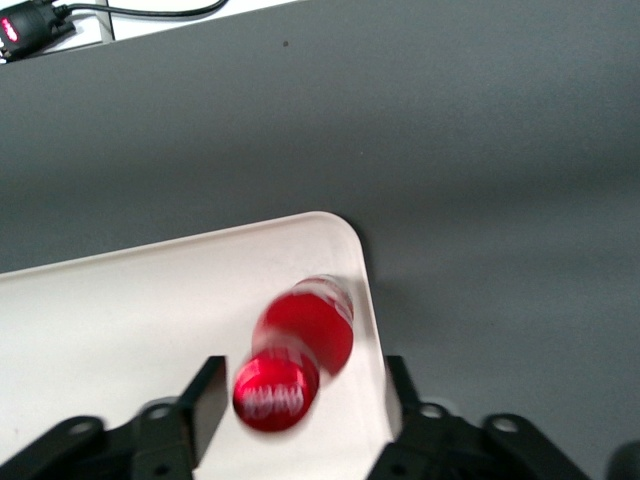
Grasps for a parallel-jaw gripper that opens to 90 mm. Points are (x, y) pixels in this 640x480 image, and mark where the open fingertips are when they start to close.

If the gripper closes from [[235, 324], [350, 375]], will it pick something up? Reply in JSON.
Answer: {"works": true}

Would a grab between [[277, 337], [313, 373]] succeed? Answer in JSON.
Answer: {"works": false, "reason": "too_narrow"}

